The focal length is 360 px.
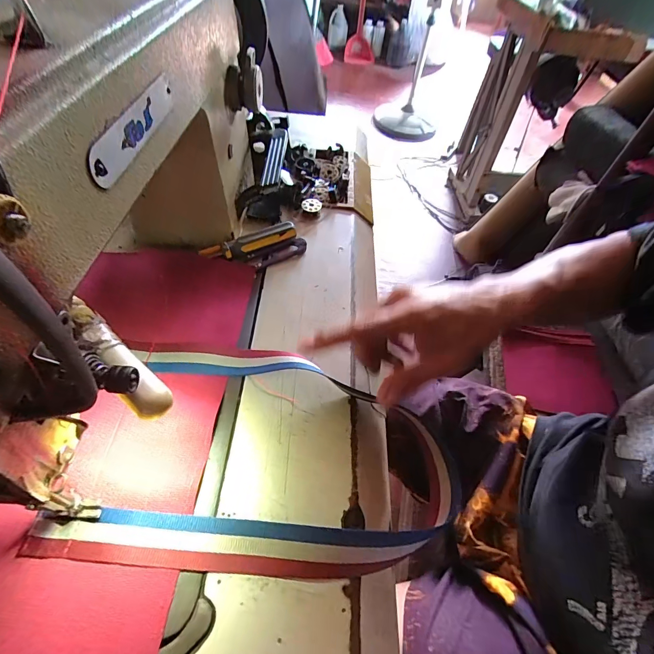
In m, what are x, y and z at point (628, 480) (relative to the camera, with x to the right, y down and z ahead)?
(0.207, 0.105, 0.247)

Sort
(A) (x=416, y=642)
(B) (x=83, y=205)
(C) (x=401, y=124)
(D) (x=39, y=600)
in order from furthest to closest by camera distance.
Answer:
1. (C) (x=401, y=124)
2. (A) (x=416, y=642)
3. (D) (x=39, y=600)
4. (B) (x=83, y=205)

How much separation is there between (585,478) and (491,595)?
143 millimetres

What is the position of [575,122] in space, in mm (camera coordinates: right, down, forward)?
(656, -539, 939)

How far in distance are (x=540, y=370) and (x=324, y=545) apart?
2.035ft

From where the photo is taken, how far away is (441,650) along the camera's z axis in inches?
11.75

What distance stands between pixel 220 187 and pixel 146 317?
0.471ft

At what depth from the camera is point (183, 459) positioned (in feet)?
0.852

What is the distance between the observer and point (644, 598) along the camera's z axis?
23.1cm

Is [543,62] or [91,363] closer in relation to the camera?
[91,363]

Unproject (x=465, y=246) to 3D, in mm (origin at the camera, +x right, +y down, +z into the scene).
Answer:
(595, -345, 1541)

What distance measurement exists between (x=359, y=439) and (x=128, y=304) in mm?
245

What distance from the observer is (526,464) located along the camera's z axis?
1.366ft

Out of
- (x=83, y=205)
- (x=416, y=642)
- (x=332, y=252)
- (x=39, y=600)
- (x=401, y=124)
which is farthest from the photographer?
(x=401, y=124)

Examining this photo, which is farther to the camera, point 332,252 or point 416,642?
point 332,252

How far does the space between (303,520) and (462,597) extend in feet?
0.744

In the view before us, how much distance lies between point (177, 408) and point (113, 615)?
12.5cm

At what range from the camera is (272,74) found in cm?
104.5

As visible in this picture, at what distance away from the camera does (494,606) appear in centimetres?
33.7

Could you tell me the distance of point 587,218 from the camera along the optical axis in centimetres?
73.6

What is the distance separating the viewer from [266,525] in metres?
0.236

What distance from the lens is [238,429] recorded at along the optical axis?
0.926 ft

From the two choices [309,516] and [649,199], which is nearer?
[309,516]
